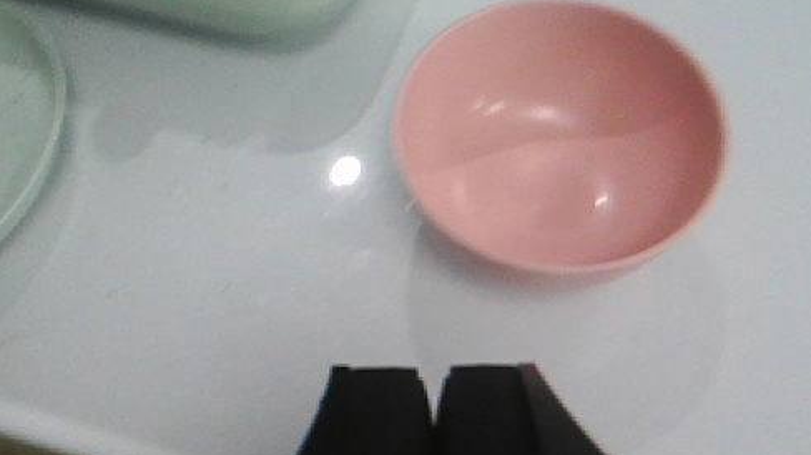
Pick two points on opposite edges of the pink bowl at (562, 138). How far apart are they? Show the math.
Real size: about 13.1 cm
Edges: (394, 136), (723, 136)
Size in pixels = 723 - 394 = 329 px
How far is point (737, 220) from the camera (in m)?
0.371
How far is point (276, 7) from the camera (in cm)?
37.2
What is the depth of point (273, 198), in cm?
37.9
